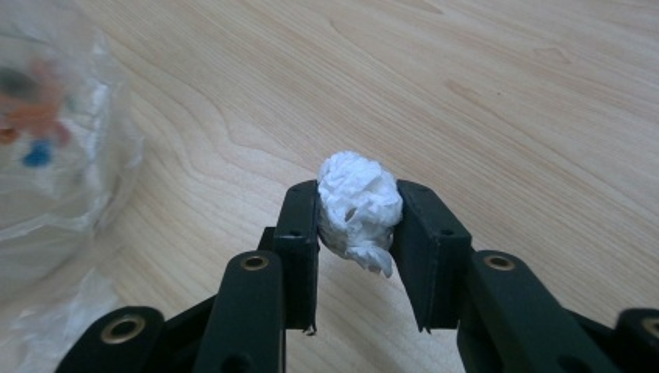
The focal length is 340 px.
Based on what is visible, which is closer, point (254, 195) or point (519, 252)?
point (519, 252)

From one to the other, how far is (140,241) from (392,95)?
158 mm

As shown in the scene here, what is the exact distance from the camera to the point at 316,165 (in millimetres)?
181

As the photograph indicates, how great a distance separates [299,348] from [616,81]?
22.8 cm

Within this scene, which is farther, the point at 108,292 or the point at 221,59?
the point at 221,59

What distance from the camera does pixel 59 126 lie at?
0.13 metres

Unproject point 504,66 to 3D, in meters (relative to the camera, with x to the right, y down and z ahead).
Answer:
(0.108, -0.074, 0.206)

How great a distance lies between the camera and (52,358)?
0.14m

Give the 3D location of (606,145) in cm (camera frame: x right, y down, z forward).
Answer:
(14.6, -2.1, 17.6)

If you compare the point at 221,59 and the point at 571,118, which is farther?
the point at 221,59

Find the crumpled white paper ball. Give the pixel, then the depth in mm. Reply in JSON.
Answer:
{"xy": [358, 205], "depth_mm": 87}

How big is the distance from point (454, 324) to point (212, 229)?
12.6 cm

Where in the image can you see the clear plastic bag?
[53,156]

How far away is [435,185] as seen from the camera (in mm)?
171

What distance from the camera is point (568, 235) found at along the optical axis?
155mm

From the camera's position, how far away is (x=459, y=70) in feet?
0.68

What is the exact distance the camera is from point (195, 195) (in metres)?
0.18

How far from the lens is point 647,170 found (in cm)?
16.8

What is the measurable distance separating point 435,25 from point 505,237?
15.0 cm
